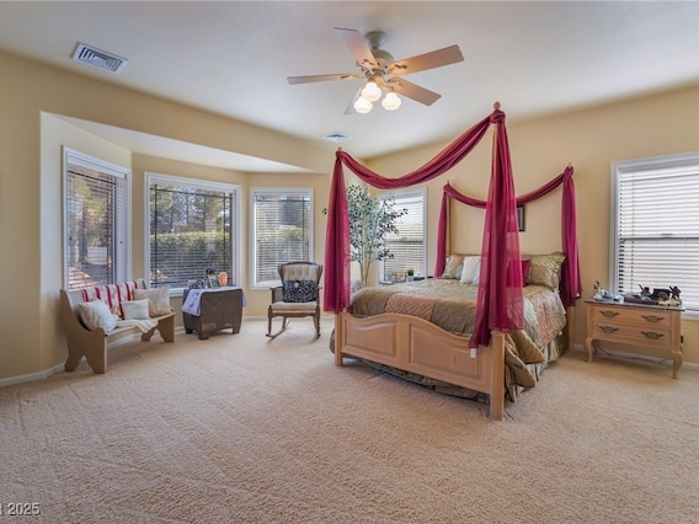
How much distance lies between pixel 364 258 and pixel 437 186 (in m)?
1.69

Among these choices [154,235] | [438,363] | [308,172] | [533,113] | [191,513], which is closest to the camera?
[191,513]

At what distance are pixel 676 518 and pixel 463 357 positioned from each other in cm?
139

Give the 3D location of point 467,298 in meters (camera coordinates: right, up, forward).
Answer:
(1.07, -0.33, 3.10)

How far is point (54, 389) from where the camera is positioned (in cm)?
312

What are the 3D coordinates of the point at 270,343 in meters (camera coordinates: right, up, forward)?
(-1.01, -1.05, 4.52)

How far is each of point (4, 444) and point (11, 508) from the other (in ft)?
2.44

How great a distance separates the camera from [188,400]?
2.89 m

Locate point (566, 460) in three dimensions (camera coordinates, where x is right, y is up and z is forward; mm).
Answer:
(1279, -1167, 1988)

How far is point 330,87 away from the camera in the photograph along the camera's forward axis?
3580 millimetres

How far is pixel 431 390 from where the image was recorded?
3.01 metres

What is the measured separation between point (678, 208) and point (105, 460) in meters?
5.35

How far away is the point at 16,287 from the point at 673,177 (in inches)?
254

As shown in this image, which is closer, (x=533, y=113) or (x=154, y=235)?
(x=533, y=113)

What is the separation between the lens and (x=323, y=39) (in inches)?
108

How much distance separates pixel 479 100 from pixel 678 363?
10.7 feet

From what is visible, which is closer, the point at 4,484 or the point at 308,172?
the point at 4,484

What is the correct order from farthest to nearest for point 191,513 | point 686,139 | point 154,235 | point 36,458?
1. point 154,235
2. point 686,139
3. point 36,458
4. point 191,513

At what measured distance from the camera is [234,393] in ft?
9.93

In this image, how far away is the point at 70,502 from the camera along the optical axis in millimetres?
1763

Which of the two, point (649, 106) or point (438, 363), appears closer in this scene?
point (438, 363)

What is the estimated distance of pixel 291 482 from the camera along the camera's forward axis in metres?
1.87

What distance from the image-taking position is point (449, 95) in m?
3.67
